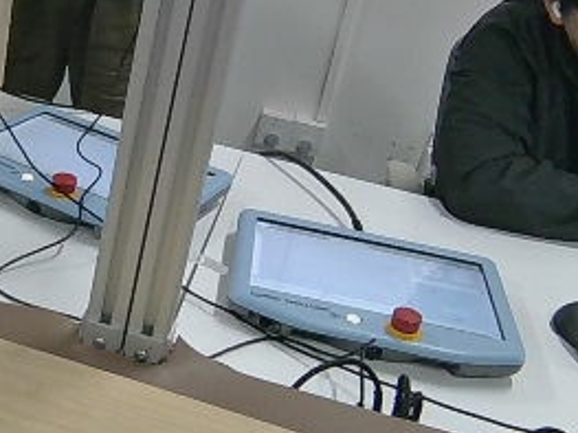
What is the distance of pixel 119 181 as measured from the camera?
0.69 m

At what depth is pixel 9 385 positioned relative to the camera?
25.98 inches

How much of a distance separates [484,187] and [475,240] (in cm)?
7.0

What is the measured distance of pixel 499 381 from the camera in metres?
1.06

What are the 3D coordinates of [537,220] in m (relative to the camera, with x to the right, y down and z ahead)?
(0.312, 0.005, 1.365)

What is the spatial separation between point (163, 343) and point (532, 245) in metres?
0.76

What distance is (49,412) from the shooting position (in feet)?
2.13

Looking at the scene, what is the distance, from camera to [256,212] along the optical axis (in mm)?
1201

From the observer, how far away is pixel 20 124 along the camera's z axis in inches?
50.64

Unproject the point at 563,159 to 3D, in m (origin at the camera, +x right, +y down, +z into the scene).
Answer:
(0.369, -0.078, 1.463)

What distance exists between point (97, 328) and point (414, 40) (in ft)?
6.55

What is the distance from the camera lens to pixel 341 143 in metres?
2.74

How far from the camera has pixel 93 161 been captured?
48.33 inches

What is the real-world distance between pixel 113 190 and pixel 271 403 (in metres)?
0.19

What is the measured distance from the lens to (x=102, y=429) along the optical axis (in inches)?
25.48

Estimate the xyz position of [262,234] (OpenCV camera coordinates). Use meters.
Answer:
(-0.030, 0.020, 1.160)

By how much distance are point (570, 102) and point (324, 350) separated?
60.5cm
